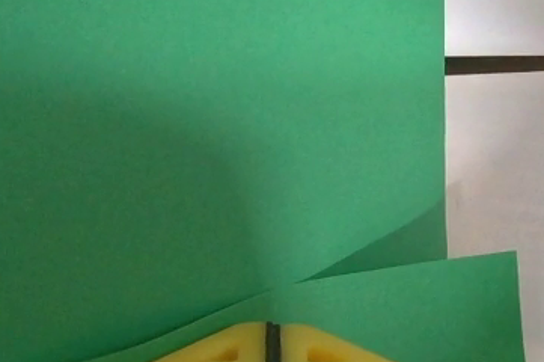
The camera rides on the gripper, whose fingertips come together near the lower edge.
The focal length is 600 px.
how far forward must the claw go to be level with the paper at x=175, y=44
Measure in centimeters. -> About 1.1cm.
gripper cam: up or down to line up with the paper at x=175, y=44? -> Up.
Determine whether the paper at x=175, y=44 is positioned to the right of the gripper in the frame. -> Nope.
